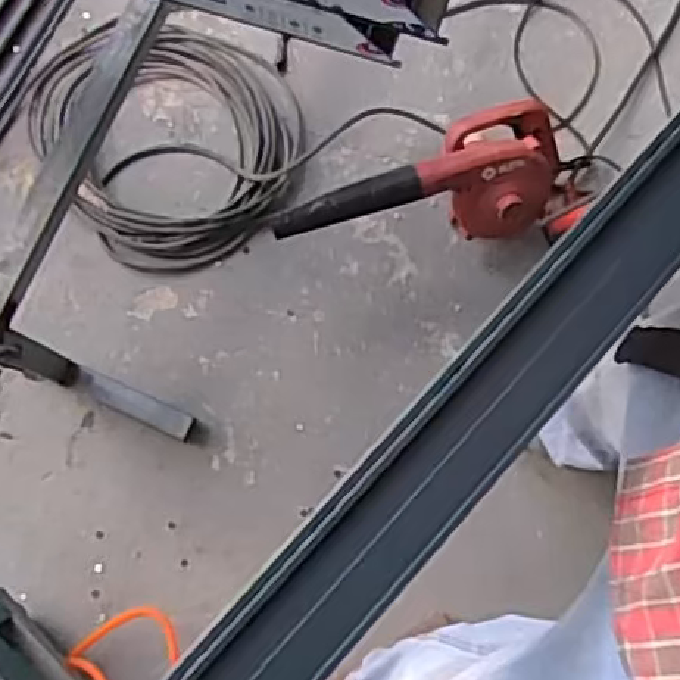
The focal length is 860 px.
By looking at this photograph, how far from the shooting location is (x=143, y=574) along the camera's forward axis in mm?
1271

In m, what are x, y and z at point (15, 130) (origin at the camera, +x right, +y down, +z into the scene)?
(-0.512, -0.331, 1.320)

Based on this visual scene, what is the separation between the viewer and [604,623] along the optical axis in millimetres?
578

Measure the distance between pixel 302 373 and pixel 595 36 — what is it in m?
0.734

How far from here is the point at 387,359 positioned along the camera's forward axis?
52.64 inches

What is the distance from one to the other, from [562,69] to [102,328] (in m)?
0.848

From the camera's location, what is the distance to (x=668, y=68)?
4.663 feet

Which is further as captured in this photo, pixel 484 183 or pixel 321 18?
pixel 484 183

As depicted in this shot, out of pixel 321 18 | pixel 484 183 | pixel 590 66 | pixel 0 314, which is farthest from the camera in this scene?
pixel 590 66

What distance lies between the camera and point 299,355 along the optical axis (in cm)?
132.8

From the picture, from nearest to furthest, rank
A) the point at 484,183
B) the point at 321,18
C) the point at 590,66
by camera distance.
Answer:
the point at 321,18, the point at 484,183, the point at 590,66

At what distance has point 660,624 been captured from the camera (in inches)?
19.82

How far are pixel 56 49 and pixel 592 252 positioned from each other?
3.512 ft

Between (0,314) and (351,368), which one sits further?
(351,368)

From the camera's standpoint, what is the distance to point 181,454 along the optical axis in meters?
1.295

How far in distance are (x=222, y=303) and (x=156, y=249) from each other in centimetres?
13.2

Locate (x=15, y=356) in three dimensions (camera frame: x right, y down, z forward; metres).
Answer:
(-0.396, 0.020, 1.039)

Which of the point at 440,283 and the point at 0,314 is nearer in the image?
the point at 0,314

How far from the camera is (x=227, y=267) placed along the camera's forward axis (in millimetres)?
1324

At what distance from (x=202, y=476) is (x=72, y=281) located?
1.156 feet

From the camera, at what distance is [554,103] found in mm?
1391

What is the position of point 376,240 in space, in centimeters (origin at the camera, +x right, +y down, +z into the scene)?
(5.6, -15.7, 135.1)

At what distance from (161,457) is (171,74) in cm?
60.3
